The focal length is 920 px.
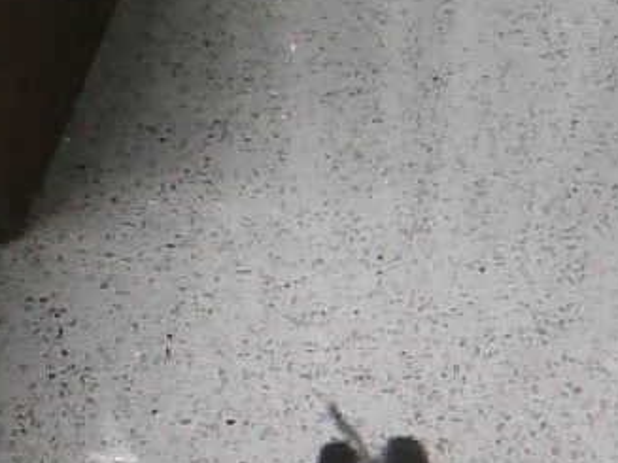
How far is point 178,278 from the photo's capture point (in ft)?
1.04

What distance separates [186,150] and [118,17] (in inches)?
3.02

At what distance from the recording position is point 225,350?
0.30 metres

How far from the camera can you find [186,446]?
0.927ft

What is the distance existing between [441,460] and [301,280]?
0.08 m

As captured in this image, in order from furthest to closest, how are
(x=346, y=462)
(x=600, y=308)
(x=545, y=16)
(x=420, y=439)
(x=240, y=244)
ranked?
(x=545, y=16)
(x=240, y=244)
(x=600, y=308)
(x=420, y=439)
(x=346, y=462)

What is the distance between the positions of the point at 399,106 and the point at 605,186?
0.274 feet

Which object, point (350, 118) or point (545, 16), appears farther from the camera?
point (545, 16)

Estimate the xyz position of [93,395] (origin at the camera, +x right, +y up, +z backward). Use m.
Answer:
(-0.067, -0.051, -0.294)

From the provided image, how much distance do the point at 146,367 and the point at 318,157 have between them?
10.0 cm

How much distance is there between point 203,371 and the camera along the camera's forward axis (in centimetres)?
29.6

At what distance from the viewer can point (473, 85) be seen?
360mm

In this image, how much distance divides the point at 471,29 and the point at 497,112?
46 mm

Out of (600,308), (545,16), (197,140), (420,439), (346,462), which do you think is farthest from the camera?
(545,16)

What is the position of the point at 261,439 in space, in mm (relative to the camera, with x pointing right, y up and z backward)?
(-14, -63, -282)

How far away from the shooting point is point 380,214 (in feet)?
1.07

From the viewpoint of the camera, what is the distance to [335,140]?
348 millimetres

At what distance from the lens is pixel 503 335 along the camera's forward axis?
0.976 ft

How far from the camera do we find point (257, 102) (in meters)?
0.36

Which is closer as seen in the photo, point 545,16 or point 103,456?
point 103,456

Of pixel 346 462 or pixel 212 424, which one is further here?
pixel 212 424

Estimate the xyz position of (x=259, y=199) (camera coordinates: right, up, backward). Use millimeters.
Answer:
(-17, 11, -334)
